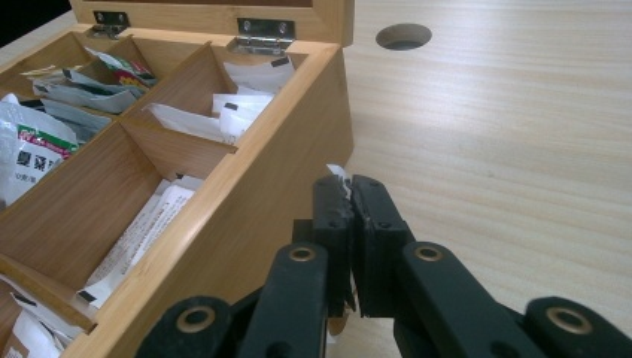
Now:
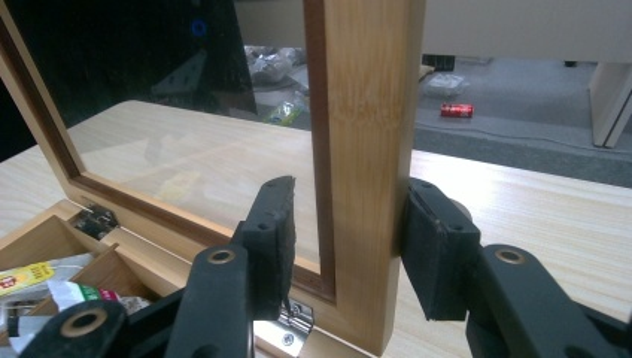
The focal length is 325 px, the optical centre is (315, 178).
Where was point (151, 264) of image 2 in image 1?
[164, 37]
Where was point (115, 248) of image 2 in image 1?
[131, 36]
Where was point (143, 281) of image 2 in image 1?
[158, 68]
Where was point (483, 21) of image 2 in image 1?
out of view
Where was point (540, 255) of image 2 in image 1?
[486, 49]
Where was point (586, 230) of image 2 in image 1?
[526, 31]
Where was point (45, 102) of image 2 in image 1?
out of view
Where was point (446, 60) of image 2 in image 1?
out of view
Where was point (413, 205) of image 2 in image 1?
on the gripper
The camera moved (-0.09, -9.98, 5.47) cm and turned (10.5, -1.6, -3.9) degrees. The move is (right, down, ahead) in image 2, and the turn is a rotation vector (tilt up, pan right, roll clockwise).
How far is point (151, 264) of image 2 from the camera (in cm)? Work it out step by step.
Same point in image 1: (164, 37)
Lens distortion: small
Without the rotation = (164, 37) rotated by (-10.5, 1.6, 3.9) degrees = (191, 96)
Shift in y = 96 - 264 = -168 px
Pixels from centre = 96 - 178 = -82 px
Depth = (focal length * move down - pixels from centre * move ahead) / shift = (325 * (-9.98) - (-82) * 5.47) / (-168) = (-3243.5 - (-448.54)) / (-168) = -2794.96 / (-168) = 16.6 cm
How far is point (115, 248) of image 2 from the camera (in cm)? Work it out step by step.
Same point in image 1: (131, 36)
Lens distortion: small
Without the rotation = (131, 36) rotated by (-10.5, 1.6, 3.9) degrees = (161, 93)
Shift in y = 93 - 248 = -155 px
Pixels from centre = 93 - 178 = -85 px
Depth = (focal length * move down - pixels from centre * move ahead) / shift = (325 * (-9.98) - (-85) * 5.47) / (-155) = (-3243.5 - (-464.95)) / (-155) = -2778.55 / (-155) = 17.9 cm
